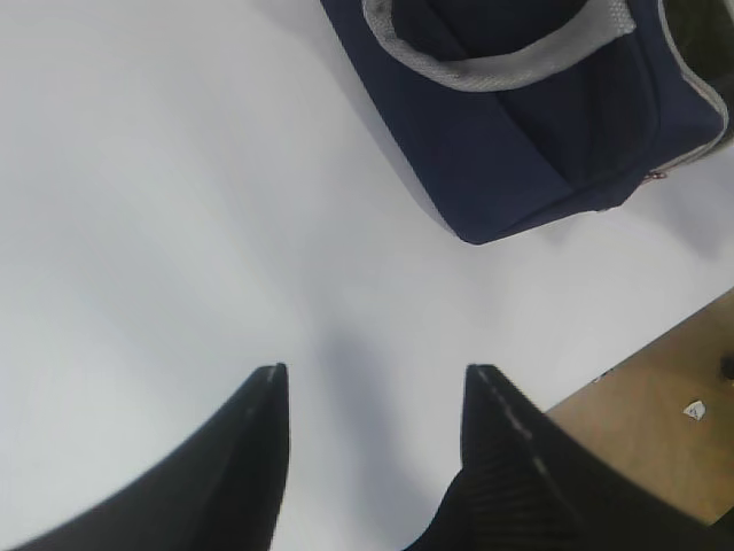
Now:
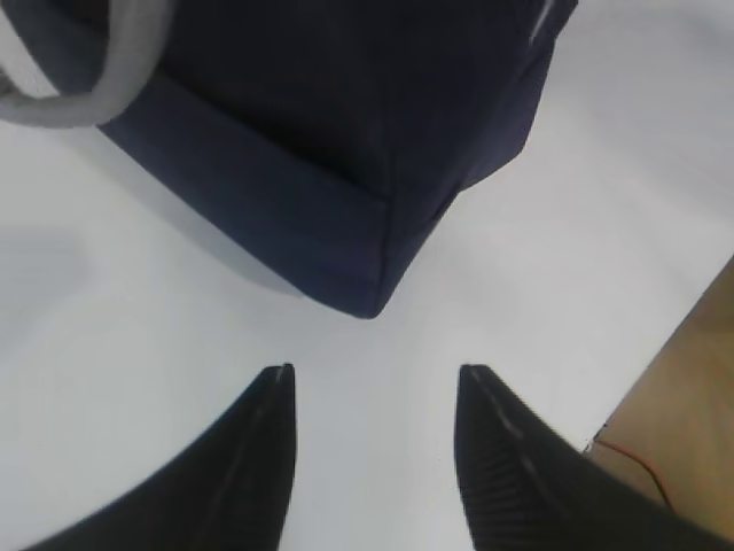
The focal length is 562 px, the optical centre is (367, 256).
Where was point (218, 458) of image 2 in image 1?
on the gripper
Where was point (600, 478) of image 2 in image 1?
on the gripper
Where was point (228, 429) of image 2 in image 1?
on the gripper
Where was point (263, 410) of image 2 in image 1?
on the gripper
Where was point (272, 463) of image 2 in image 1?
on the gripper
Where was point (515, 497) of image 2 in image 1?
on the gripper
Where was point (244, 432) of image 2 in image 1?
on the gripper
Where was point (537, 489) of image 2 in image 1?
on the gripper
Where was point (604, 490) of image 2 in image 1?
on the gripper
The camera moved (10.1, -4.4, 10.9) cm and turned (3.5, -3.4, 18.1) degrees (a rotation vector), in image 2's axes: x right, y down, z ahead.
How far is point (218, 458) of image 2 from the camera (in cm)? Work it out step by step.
In image 1: it moves with the camera, so can't triangulate
Estimated depth: about 8.1 cm
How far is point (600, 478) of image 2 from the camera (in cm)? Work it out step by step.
In image 1: it moves with the camera, so can't triangulate
Estimated depth: about 7.7 cm
